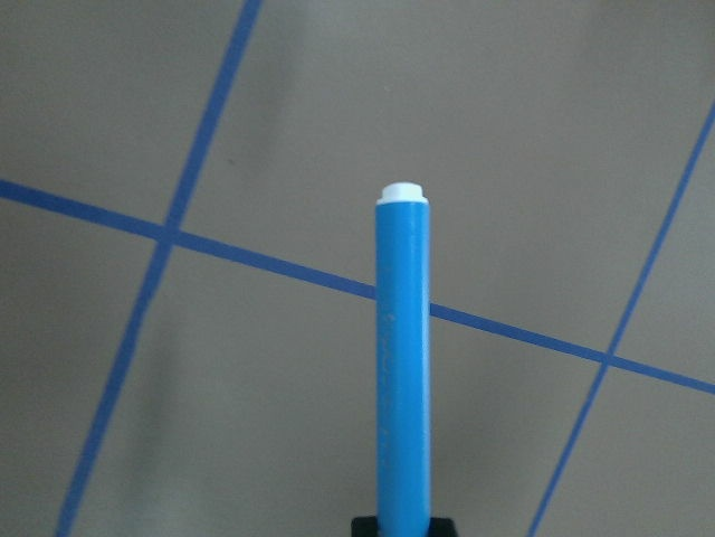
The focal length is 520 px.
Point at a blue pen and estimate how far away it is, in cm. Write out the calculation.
Position in the image: (403, 209)
Opposite edges: (376, 359), (427, 359)
Span in the image = 427 − 376 = 51 px
Physical span ≈ 1.3 cm
Depth = focal length × physical span / span in the image = 520 × 1.3 / 51 = 13.3 cm
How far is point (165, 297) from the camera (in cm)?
33.3
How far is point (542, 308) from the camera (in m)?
0.45
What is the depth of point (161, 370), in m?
0.35
